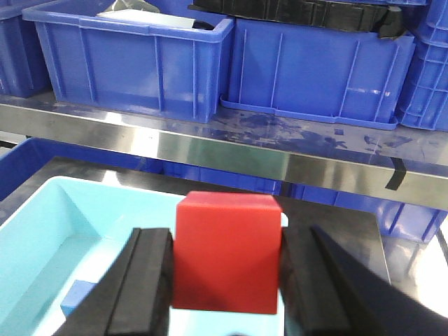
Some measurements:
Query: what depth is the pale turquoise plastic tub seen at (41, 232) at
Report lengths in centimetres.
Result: I'd say 44.4 centimetres.
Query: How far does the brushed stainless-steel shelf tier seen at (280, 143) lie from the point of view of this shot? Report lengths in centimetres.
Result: Depth: 58.3 centimetres.
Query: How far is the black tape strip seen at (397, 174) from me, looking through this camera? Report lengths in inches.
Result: Maybe 21.1 inches.
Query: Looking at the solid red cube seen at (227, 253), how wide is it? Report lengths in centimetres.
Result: Something like 3.3 centimetres.
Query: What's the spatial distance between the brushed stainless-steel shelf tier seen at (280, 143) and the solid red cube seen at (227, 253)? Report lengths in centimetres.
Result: Somewhere around 48.8 centimetres.
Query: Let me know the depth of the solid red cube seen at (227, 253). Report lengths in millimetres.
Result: I'd say 108 millimetres.
